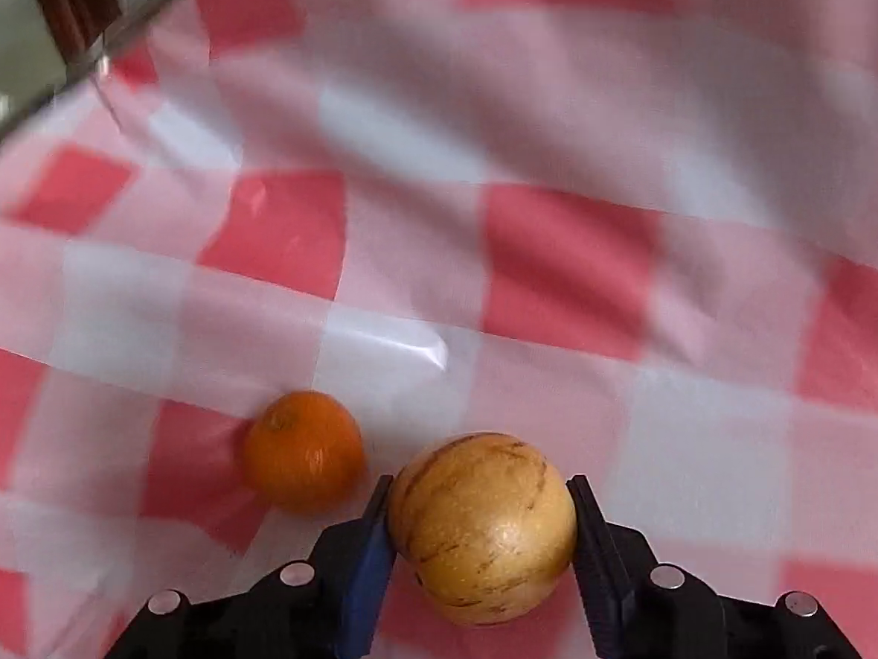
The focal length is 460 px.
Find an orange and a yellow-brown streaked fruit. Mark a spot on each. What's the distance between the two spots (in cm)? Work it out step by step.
Orange: at (303, 451), depth ~ 13.7 cm
Yellow-brown streaked fruit: at (481, 532), depth ~ 9.2 cm
Offset in the image plane ~ 5.8 cm
Depth offset = 13.7 - 9.2 = 4.5 cm
Distance = sqrt(offset in the image plane**2 + depth offset**2) = sqrt(5.8**2 + 4.5**2) = 7.3 cm
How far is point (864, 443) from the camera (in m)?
0.124
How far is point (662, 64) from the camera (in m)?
0.095
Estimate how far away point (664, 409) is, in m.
0.152
